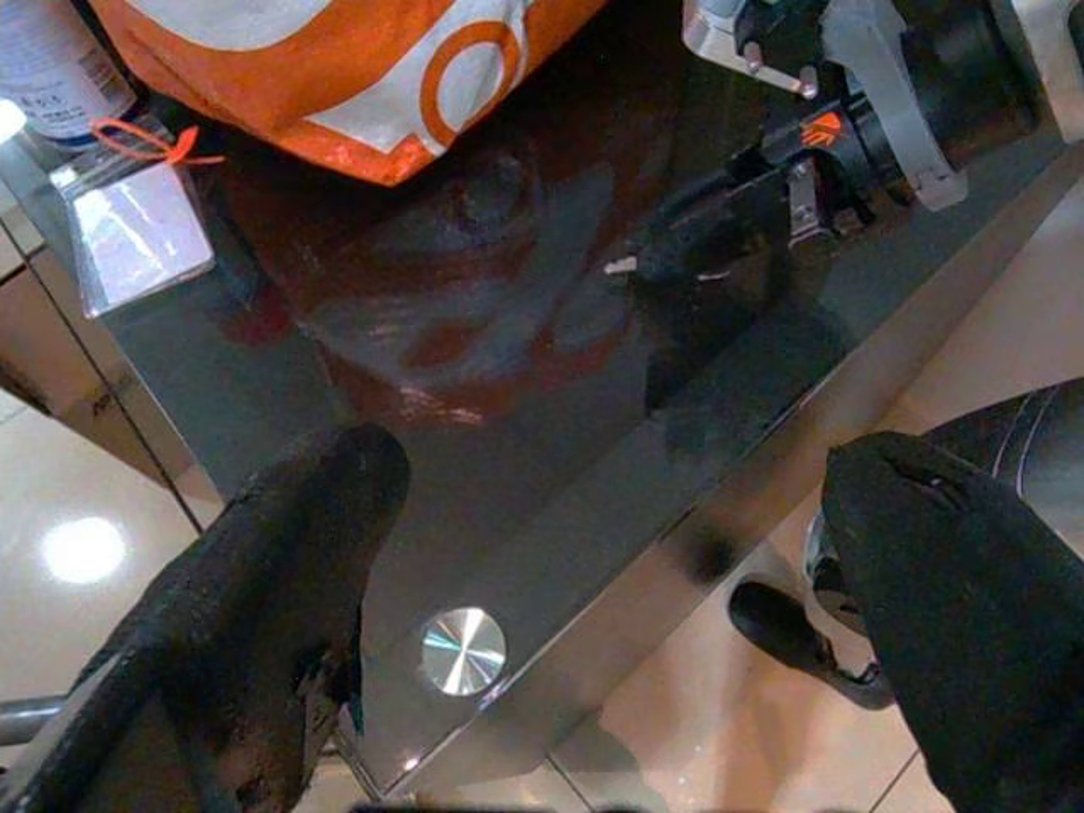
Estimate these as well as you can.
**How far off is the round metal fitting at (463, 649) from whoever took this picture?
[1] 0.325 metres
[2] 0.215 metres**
2

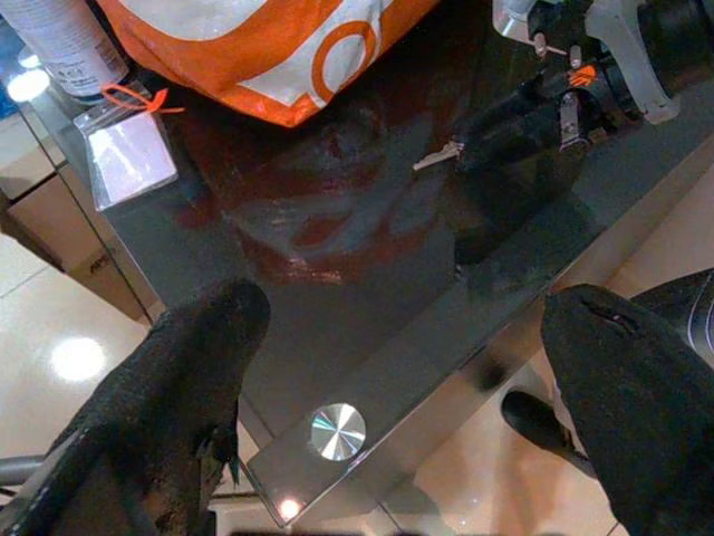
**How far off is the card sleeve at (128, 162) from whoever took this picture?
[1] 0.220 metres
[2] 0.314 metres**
2

